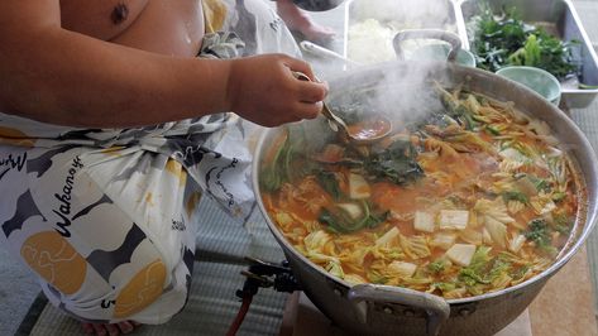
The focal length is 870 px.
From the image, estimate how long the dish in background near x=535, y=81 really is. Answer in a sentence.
The physical length of the dish in background near x=535, y=81 comes to roughly 0.13 metres.
